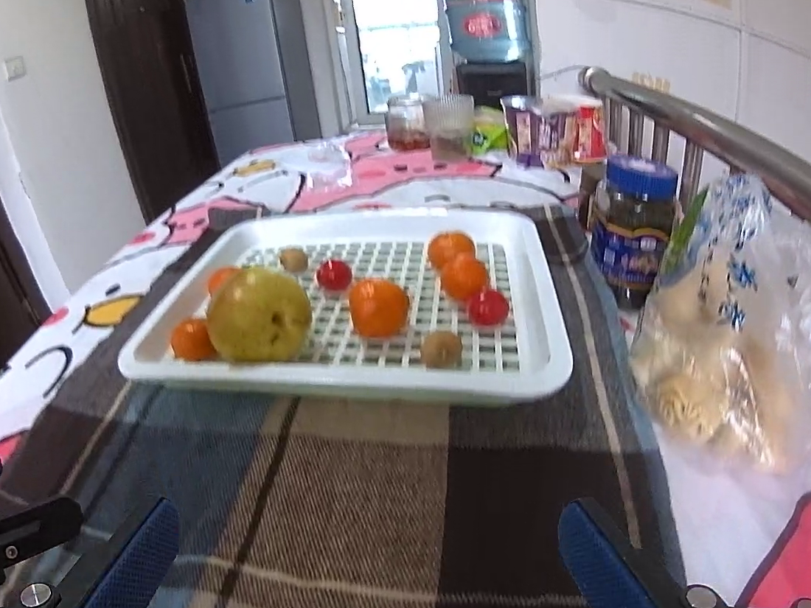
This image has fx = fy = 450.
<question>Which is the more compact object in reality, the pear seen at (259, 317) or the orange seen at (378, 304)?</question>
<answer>The orange.</answer>
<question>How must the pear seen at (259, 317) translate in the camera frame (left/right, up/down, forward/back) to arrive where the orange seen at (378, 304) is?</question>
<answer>Right: 74 mm; up: 12 mm; forward: 29 mm.</answer>
